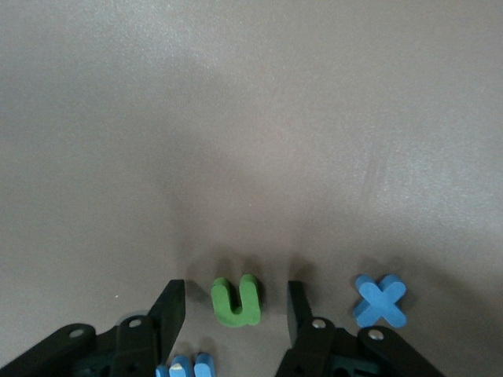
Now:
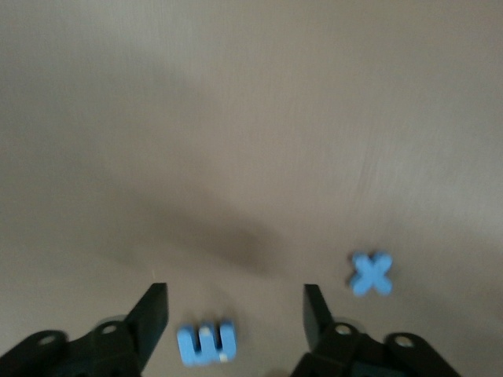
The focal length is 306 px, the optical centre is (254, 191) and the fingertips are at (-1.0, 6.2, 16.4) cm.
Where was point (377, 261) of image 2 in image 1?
[387, 287]
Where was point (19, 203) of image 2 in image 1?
out of view
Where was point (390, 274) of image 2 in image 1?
[403, 303]
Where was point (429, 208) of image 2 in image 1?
[443, 221]
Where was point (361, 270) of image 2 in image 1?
[366, 296]
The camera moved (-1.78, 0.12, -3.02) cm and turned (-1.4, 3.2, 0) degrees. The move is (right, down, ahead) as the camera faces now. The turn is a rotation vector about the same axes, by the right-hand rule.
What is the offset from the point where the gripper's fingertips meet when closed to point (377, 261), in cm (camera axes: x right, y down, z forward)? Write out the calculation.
Same point in image 1: (387, 287)
Lens distortion: small
Without the rotation = (387, 287) rotated by (1.4, -3.2, 0) degrees = (366, 277)
Disparity in y = 277 - 261 = 16 px
Pixels from centre = 277 - 191 = 86 px
Depth = (focal length * move down - pixels from centre * move ahead) / disparity = (306 * 0.12 - 86 * (-3.02)) / 16 = (36.72 - (-259.72)) / 16 = 296.44 / 16 = 18.5 cm
Right of the camera = (x - centre x) * depth / focal length = (377 - 254) * 18.5 / 306 = 7.4 cm
Down from the camera = (y - centre y) * depth / focal length = (261 - 191) * 18.5 / 306 = 4.2 cm
From the fingertips = (right, down, depth) - fingertips = (7.4, 4.2, 18.5) - (-1.0, 6.2, 16.4) = (8.4, -2.0, 2.1) cm
Between the fingers? no
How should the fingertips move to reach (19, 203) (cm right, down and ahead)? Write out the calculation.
Same point in image 1: out of view, so can't triangulate
Depth ≈ 18.4 cm
Right of the camera ≈ -14.3 cm
Down from the camera ≈ 0.7 cm
From the fingertips = (right, down, depth) - fingertips = (-14.3, 0.7, 18.4) - (-1.0, 6.2, 16.4) = (-13.3, -5.5, 2.0) cm
Between the fingers? no
